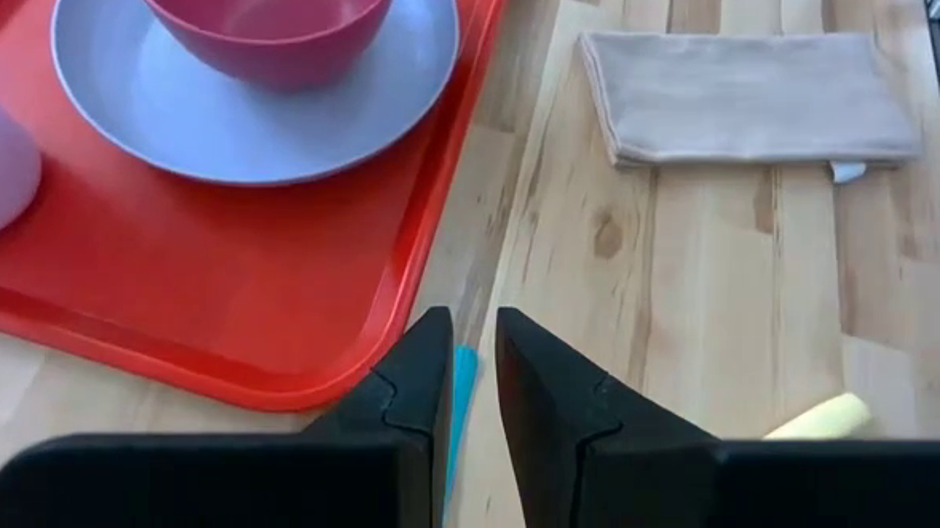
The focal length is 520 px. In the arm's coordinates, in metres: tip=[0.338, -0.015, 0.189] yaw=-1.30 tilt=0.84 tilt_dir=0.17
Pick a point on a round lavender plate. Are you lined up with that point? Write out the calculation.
Round lavender plate: pixel (225, 131)
Spot straight below the gripper: (416, 446)
Error right in the image ~ -0.125 m
Error up in the image ~ 0.184 m
Image right, in the arm's axes = (cos(yaw), sin(yaw)) = (cos(-1.30), sin(-1.30)) = (0.267, -0.964)
Image up, in the arm's axes = (-sin(yaw), cos(yaw)) = (0.964, 0.267)
Move = error right * image right + error up * image up = -0.125 * (0.267, -0.964) + 0.184 * (0.964, 0.267) = (0.144, 0.170) m
Target = tip + move = (0.338, -0.015) + (0.144, 0.170) = (0.482, 0.155) m
Distance to move = sqrt(0.144**2 + 0.170**2) = 0.223 m
Lined up (within 0.02 m)? 0.223 >= 0.02, so no
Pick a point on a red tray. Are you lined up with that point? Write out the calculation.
Red tray: pixel (232, 291)
Spot straight below the gripper: (416, 446)
Error right in the image ~ -0.107 m
Error up in the image ~ 0.082 m
Image right, in the arm's axes = (cos(yaw), sin(yaw)) = (cos(-1.30), sin(-1.30)) = (0.267, -0.964)
Image up, in the arm's axes = (-sin(yaw), cos(yaw)) = (0.964, 0.267)
Move = error right * image right + error up * image up = -0.107 * (0.267, -0.964) + 0.082 * (0.964, 0.267) = (0.050, 0.125) m
Target = tip + move = (0.338, -0.015) + (0.050, 0.125) = (0.388, 0.110) m
Distance to move = sqrt(0.050**2 + 0.125**2) = 0.135 m
Lined up (within 0.02 m)? 0.135 >= 0.02, so no
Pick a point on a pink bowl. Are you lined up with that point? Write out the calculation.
Pink bowl: pixel (275, 16)
Spot straight below the gripper: (416, 446)
Error right in the image ~ -0.103 m
Error up in the image ~ 0.271 m
Image right, in the arm's axes = (cos(yaw), sin(yaw)) = (cos(-1.30), sin(-1.30)) = (0.267, -0.964)
Image up, in the arm's axes = (-sin(yaw), cos(yaw)) = (0.964, 0.267)
Move = error right * image right + error up * image up = -0.103 * (0.267, -0.964) + 0.271 * (0.964, 0.267) = (0.234, 0.172) m
Target = tip + move = (0.338, -0.015) + (0.234, 0.172) = (0.572, 0.157) m
Distance to move = sqrt(0.234**2 + 0.172**2) = 0.290 m
Lined up (within 0.02 m)? 0.290 >= 0.02, so no
